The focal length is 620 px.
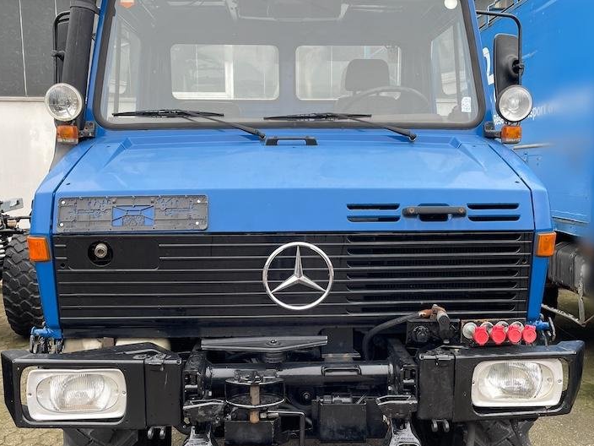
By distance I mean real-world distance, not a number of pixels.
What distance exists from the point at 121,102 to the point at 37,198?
3.02 feet

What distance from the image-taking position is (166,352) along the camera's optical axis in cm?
232

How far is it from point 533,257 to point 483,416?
66 centimetres

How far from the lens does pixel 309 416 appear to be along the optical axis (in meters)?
2.40

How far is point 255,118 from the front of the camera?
3049 mm

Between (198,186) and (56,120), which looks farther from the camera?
(56,120)

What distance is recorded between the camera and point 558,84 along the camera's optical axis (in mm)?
5561

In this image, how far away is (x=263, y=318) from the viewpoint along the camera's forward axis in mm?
2400

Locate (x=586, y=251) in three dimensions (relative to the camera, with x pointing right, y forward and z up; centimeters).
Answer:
(246, 517, -24)

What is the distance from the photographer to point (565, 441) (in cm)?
377

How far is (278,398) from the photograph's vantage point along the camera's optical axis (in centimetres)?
230

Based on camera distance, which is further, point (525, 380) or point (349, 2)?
point (349, 2)

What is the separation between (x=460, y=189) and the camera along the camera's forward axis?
2.40m

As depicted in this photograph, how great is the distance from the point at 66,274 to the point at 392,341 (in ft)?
4.32

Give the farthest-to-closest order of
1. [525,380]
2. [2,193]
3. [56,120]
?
[2,193] > [56,120] > [525,380]

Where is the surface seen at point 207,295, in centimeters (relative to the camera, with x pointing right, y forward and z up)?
(-34, 240, -28)

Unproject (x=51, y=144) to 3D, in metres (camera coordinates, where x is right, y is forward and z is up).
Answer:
(-3.81, 9.86, 1.20)

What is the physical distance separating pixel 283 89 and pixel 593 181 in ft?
10.1

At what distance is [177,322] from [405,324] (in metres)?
0.90

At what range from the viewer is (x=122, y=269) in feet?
7.81

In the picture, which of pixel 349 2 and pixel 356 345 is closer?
pixel 356 345

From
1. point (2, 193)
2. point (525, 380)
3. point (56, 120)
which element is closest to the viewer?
point (525, 380)

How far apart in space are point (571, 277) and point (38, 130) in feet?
26.2
